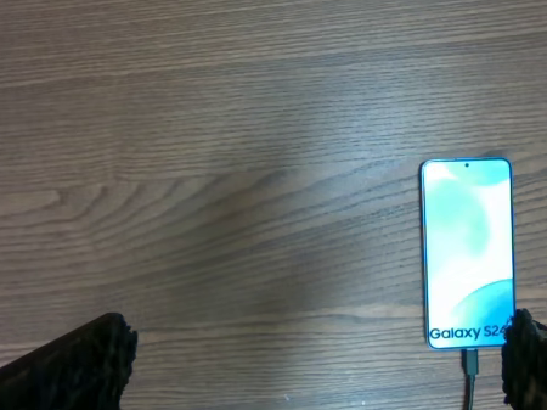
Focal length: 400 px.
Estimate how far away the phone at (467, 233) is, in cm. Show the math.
Real span ≈ 15.7 cm
Opposite edges: (465, 158), (471, 347)
Span in pixels = √((471 - 465)² + (347 - 158)²) = 189 px
Depth = focal length · real span / span in pixels = 400 · 15.7 / 189 = 33.2 cm
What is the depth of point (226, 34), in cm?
32.5
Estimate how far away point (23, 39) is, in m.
0.320
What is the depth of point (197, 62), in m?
0.325
